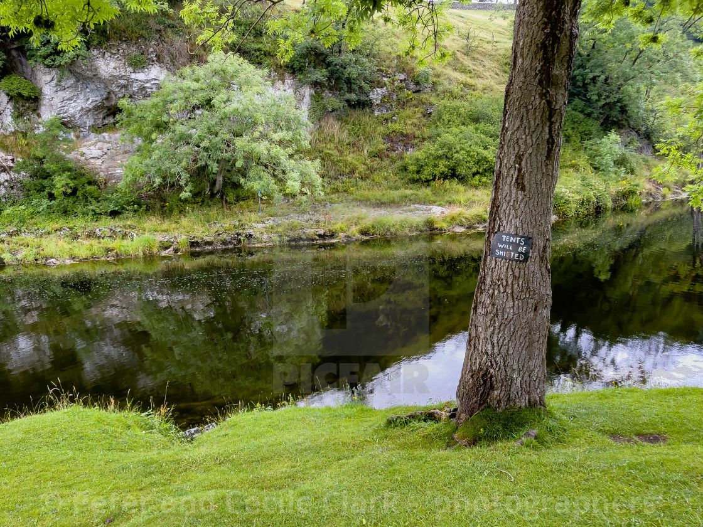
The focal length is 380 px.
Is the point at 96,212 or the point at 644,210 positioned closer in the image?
the point at 96,212

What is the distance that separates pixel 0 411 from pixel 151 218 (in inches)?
572

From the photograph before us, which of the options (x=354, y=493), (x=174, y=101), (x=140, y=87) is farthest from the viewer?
(x=140, y=87)

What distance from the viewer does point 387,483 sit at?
10.3ft

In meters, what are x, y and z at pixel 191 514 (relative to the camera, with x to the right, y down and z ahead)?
(-1.29, 2.03, 3.04)

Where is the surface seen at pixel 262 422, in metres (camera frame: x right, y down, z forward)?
(-1.37, 2.46, 5.82)

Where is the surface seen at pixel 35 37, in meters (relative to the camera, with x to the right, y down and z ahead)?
(-3.77, -2.70, 4.50)

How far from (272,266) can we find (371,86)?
21196 mm

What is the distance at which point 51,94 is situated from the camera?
2280 centimetres

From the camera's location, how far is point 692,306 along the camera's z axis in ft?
35.4

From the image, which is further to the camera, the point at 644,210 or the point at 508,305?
the point at 644,210

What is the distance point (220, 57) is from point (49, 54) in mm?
12301

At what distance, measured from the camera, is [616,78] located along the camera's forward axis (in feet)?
95.2

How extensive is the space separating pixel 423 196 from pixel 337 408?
758 inches

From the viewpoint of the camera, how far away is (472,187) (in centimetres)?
2464

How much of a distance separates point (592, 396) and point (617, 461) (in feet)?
10.1

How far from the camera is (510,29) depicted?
46344mm

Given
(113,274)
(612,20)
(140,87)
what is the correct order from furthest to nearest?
(140,87) → (113,274) → (612,20)

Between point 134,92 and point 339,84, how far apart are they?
546 inches

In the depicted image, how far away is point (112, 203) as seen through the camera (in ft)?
65.7

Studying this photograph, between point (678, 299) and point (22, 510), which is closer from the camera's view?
point (22, 510)

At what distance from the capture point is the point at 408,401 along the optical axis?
7.09 m

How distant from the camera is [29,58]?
2252 centimetres
